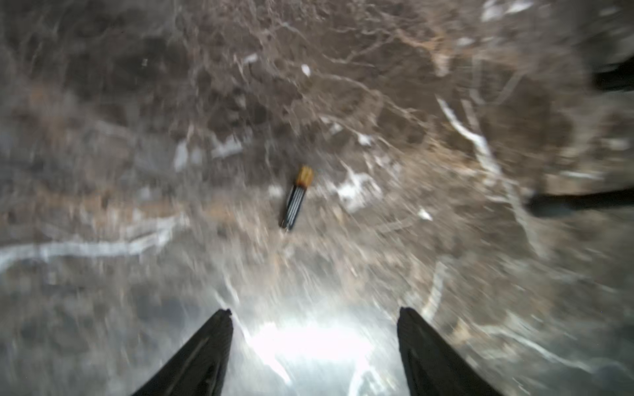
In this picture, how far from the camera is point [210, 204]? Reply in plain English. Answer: Estimated at 15.0 centimeters.
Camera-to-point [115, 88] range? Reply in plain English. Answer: About 13.7 centimeters.
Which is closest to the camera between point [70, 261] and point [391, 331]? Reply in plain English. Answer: Point [70, 261].
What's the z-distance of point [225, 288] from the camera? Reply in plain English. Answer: I'd say 15.5 centimeters.
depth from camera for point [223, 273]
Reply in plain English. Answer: Close to 15.4 centimeters.
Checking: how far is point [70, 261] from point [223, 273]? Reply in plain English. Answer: About 9.1 centimeters.
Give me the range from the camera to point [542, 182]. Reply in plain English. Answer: 19.6 centimeters.
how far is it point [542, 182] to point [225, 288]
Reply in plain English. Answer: Approximately 27.6 centimeters.
